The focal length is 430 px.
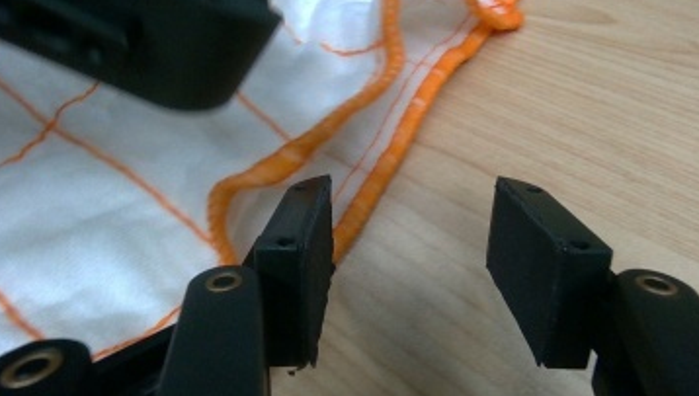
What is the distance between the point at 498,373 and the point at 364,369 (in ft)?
0.11

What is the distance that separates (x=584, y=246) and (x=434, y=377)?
5.6 cm

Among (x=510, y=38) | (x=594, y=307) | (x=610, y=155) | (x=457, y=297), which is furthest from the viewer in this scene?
(x=510, y=38)

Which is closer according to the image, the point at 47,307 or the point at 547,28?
the point at 47,307

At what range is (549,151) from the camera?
136 millimetres

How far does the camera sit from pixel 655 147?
135 millimetres

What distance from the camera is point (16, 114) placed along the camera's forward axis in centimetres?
15.5

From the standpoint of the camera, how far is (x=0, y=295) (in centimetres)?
12.2

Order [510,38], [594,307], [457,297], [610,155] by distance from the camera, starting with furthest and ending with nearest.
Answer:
1. [510,38]
2. [610,155]
3. [457,297]
4. [594,307]

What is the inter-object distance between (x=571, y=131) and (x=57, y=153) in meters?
0.17

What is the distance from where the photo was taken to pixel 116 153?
0.14m

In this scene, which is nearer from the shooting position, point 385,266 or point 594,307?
point 594,307

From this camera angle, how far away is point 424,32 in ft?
0.53

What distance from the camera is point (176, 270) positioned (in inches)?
4.71

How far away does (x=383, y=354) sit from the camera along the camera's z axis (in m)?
0.11

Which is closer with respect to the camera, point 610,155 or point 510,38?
point 610,155

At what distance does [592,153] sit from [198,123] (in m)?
0.13

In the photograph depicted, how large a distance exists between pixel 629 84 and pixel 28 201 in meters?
0.21

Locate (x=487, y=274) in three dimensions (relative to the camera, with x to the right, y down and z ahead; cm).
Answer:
(3.8, 2.1, 11.7)

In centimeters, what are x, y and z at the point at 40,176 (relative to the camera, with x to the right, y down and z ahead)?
(-10.0, -0.7, 14.1)

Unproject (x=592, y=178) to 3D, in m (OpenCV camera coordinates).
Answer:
(0.077, -0.006, 0.130)

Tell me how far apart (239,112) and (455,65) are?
3.13 inches

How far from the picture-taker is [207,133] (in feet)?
0.47
